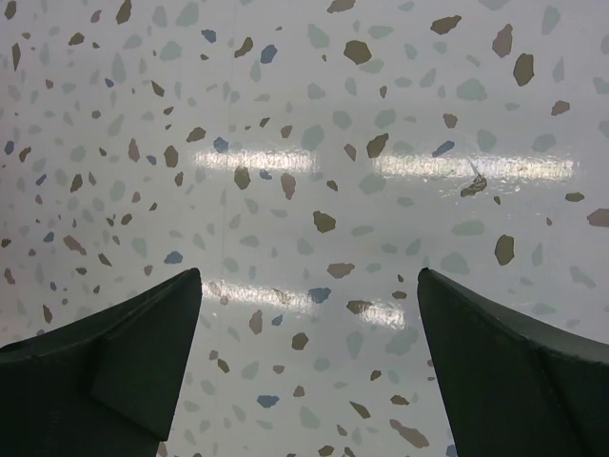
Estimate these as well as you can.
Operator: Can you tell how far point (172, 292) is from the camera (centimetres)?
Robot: 11.8 centimetres
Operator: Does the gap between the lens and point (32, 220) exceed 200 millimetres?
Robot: yes
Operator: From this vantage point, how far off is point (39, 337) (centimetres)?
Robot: 8.2 centimetres
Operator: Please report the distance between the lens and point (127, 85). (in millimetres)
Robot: 332 millimetres
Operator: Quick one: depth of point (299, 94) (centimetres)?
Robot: 28.7 centimetres
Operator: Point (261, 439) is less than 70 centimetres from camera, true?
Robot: yes
